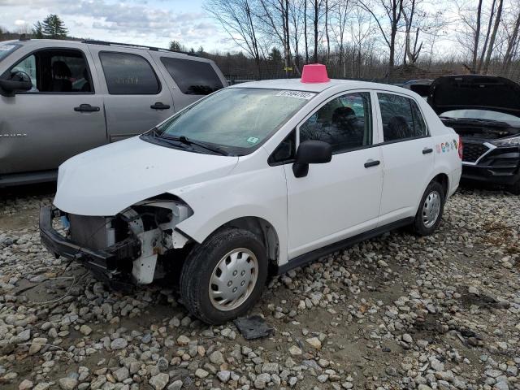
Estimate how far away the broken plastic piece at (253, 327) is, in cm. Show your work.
Opposite edges: (237, 330), (270, 325)
True span ≈ 23.5 cm
Apparent span = √((270 − 237)² + (330 − 325)²) = 33 px
Focal length ≈ 420 px
Distance = focal length × true span ÷ apparent span = 420 × 23.5 ÷ 33 = 299.1 cm
